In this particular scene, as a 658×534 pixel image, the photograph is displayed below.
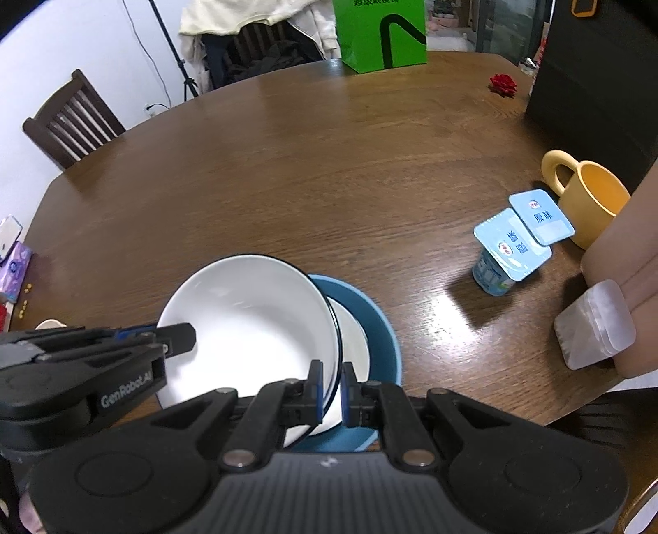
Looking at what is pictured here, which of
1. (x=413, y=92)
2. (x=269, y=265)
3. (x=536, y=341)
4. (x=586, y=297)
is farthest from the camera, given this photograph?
(x=413, y=92)

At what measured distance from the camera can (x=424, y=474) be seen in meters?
0.05

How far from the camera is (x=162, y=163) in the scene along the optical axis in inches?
18.83

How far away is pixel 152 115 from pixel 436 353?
1.90 metres

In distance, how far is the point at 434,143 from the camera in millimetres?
397

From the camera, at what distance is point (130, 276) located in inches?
14.68

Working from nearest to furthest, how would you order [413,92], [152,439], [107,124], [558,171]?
[152,439]
[558,171]
[413,92]
[107,124]

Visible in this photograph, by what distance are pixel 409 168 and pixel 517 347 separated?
26.6 centimetres

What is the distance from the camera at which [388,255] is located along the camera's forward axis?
329mm

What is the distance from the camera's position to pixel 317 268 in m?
0.33

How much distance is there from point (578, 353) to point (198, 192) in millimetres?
537

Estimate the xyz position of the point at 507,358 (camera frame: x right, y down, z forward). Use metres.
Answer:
(0.175, 0.063, 0.264)

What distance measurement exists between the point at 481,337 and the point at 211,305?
0.25m

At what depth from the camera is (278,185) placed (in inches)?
15.61

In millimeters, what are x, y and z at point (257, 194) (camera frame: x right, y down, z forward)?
(-102, -139, 395)

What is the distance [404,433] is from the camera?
6.5cm

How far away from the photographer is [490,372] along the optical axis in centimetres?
26.2

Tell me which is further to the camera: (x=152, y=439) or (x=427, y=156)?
(x=427, y=156)

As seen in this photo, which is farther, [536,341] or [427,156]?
[427,156]

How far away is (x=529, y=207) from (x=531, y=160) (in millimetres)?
201

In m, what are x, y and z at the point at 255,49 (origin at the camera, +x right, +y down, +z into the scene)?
(-0.350, -1.121, 1.015)

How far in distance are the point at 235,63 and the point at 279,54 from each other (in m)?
0.21

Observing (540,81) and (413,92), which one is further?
(413,92)
